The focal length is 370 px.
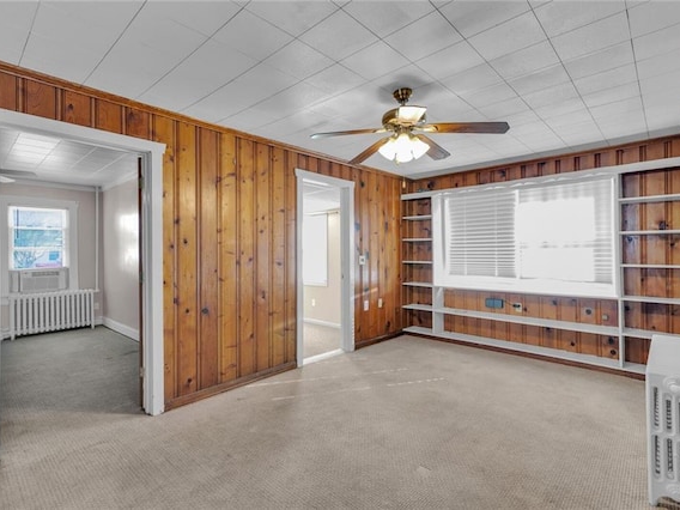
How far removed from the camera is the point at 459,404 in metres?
3.13

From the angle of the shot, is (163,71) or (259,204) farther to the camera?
(259,204)

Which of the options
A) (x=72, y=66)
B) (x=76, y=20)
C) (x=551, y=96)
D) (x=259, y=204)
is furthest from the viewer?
(x=259, y=204)

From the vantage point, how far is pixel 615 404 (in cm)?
316

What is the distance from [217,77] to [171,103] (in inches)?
24.7

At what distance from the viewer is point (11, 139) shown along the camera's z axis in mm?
3625

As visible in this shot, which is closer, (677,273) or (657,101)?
(657,101)

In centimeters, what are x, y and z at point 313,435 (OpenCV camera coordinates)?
(-19, 126, 259)

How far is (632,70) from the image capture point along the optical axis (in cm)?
236

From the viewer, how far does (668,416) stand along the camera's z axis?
1974mm

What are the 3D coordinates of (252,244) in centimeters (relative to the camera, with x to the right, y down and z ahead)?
(-87, -10, 362)

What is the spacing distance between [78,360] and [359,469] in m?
3.89

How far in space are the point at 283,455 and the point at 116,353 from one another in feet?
11.1

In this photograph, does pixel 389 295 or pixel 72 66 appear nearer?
pixel 72 66

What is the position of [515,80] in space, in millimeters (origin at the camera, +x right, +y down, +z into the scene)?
(1159, -1154, 2477)

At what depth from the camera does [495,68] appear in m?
2.31

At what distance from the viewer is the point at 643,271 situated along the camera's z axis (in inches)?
153

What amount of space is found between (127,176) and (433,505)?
5.67 metres

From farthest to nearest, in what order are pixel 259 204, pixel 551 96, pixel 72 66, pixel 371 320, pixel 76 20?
pixel 371 320
pixel 259 204
pixel 551 96
pixel 72 66
pixel 76 20

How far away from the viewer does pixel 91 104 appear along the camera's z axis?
2580 millimetres

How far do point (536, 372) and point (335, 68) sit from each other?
11.8 ft

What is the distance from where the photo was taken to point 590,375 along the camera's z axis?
12.8 ft

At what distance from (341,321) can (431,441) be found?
2.40m
